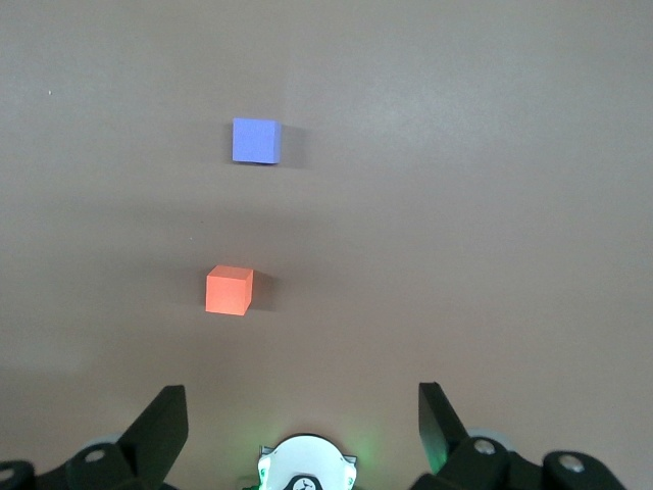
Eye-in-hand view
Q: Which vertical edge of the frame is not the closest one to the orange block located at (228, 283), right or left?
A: right
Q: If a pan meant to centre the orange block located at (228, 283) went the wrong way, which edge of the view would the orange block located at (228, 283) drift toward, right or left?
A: left
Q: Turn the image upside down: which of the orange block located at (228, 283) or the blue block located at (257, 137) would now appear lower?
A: the blue block
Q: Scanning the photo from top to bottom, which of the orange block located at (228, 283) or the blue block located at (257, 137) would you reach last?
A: the orange block
